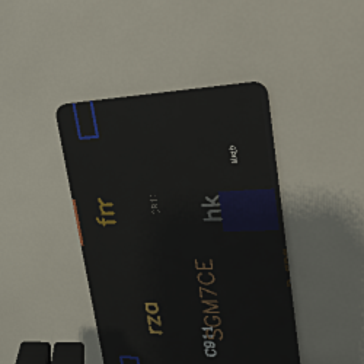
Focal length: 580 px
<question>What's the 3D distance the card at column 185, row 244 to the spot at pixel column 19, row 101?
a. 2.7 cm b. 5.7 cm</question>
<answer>b.</answer>
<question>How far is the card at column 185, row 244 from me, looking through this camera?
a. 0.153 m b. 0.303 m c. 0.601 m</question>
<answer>a.</answer>
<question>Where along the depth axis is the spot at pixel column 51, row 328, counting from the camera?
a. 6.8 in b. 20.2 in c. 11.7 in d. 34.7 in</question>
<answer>a.</answer>
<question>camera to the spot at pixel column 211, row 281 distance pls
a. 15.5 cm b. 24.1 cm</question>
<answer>a.</answer>
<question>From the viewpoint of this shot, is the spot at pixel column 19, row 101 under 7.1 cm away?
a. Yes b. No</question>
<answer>b.</answer>
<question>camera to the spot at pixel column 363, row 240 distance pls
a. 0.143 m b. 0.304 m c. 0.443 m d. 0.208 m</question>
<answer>a.</answer>
